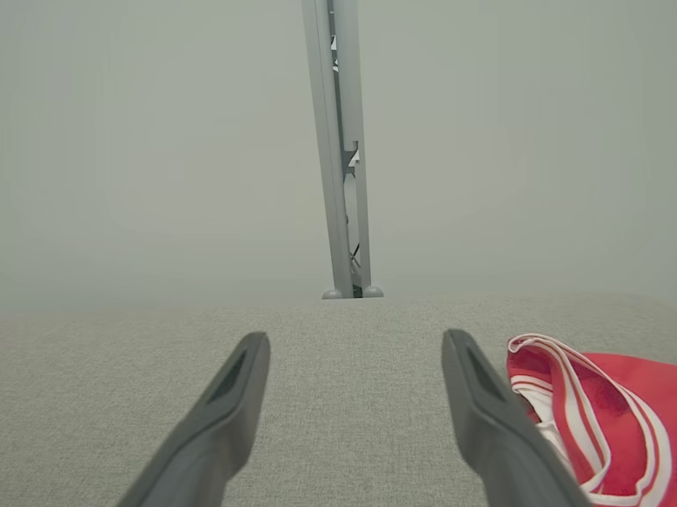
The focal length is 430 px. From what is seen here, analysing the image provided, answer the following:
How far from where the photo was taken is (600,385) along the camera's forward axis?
0.886 ft

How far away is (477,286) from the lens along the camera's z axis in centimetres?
79.0

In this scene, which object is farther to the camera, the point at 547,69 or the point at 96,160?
the point at 96,160

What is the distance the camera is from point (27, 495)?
0.849 feet

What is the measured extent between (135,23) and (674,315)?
0.81 metres

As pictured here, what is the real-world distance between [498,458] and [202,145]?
743 mm

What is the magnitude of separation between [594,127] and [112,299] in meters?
0.90

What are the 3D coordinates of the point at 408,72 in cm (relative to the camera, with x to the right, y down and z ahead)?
(10.5, -27.3, 68.0)

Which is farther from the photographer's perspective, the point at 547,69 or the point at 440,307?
the point at 547,69

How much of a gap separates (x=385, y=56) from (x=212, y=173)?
33.3 centimetres

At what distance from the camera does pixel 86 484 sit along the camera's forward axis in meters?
0.26

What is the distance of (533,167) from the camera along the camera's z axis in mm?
707

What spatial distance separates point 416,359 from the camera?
14.26 inches

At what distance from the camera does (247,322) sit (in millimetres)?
458

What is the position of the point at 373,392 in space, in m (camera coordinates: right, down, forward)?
(0.027, 0.109, 0.325)

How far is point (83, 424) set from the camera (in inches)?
12.44

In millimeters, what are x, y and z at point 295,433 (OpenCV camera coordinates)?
(-31, 127, 290)

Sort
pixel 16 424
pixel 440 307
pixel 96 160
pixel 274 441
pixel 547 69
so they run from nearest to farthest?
pixel 274 441
pixel 16 424
pixel 440 307
pixel 547 69
pixel 96 160

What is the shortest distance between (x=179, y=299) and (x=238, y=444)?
0.81m

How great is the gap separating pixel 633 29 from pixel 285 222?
0.60 metres

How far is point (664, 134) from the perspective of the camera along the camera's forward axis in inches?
26.32

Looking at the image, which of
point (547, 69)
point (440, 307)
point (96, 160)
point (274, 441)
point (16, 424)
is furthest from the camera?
point (96, 160)

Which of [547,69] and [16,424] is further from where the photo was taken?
[547,69]
